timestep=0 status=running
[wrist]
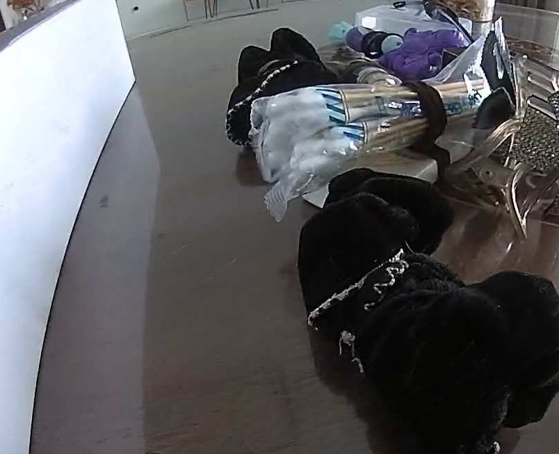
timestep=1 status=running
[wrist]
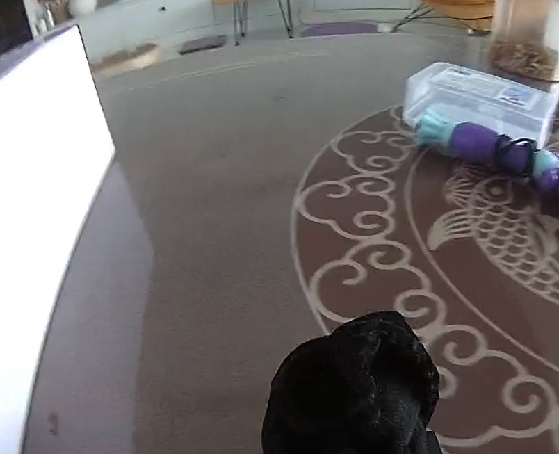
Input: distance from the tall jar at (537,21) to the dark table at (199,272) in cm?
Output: Around 37.9 cm.
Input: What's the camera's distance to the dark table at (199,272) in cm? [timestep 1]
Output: Around 18.8 cm.
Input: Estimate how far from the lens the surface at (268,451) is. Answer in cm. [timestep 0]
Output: Around 12.8 cm.
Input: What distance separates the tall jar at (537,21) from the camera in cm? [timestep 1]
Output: Around 32.8 cm.
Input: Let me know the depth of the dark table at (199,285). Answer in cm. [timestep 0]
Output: Around 18.9 cm.
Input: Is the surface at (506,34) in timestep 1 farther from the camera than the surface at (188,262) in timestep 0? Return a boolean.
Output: True
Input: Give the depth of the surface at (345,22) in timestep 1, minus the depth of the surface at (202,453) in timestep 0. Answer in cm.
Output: 228.6 cm.
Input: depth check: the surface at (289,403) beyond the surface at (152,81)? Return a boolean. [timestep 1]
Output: False
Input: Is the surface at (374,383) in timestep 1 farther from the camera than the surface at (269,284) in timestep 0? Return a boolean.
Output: False
